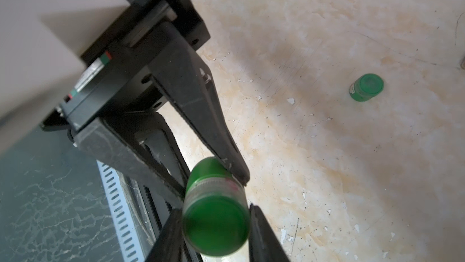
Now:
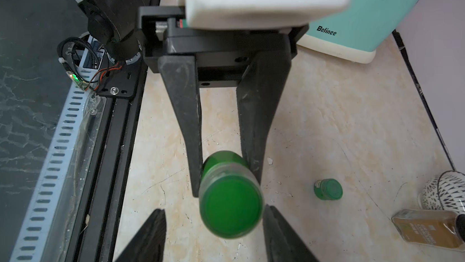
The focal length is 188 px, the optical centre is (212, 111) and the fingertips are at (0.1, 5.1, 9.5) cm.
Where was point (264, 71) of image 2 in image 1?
[165, 77]
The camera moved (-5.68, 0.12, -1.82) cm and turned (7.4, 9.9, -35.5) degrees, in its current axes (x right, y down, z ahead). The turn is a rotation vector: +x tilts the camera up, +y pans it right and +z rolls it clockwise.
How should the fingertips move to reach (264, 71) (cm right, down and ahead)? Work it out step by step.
Match in image 1: (165, 77)
Lens distortion: small
Without the rotation = (165, 77) rotated by (-7.4, -9.9, 35.5) degrees = (155, 68)
Parallax in x = 155 - 264 = -109 px
Pixels from centre = 155 - 212 = -57 px
Depth = (focal length · move right - pixels from centre · move ahead) / parallax = (188 · (-5.68) - (-57) · (-1.82)) / (-109) = (-1067.84 - 103.74) / (-109) = -1171.58 / (-109) = 10.7 cm
Right of the camera ≈ 2.9 cm
Down from the camera ≈ -2.1 cm
From the fingertips = (right, down, depth) - fingertips = (2.9, -2.1, 10.7) - (0.1, 5.1, 9.5) = (2.8, -7.2, 1.2) cm
If I closed now, would that point be between the fingertips? no
